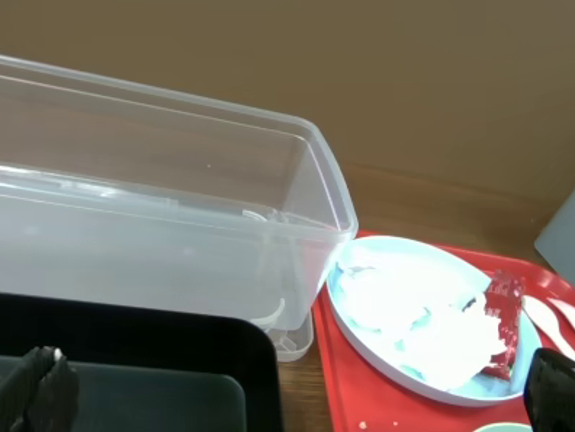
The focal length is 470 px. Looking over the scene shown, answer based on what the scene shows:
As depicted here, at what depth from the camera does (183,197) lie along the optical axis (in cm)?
44.9

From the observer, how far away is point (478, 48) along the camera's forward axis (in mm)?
587

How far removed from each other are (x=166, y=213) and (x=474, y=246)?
1.313ft

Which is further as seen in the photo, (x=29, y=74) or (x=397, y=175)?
(x=397, y=175)

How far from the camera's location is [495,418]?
328mm

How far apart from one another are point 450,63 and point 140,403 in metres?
0.53

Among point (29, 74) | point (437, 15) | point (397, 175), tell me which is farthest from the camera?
point (397, 175)

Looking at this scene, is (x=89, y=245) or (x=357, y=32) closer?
(x=89, y=245)

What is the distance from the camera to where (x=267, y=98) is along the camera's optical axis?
1.930ft

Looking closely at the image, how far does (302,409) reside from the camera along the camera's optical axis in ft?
0.98

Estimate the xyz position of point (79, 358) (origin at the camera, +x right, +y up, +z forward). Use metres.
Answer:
(-0.123, -0.084, 0.284)

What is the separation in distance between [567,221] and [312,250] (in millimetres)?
400

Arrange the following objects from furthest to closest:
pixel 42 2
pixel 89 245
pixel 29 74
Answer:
pixel 42 2 → pixel 29 74 → pixel 89 245

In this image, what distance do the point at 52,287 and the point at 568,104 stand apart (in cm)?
67.8

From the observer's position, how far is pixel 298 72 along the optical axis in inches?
22.62

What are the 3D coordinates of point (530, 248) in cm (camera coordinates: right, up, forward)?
(30.3, -4.0, 57.6)

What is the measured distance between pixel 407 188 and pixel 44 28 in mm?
474

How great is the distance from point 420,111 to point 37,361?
606 millimetres

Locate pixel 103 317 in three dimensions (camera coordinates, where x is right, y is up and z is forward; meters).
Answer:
(-0.105, -0.058, 0.274)

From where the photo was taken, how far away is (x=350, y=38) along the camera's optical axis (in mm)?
560

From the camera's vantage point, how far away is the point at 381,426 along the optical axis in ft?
0.98

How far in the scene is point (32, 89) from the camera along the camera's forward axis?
0.39m

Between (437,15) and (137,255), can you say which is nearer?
(137,255)
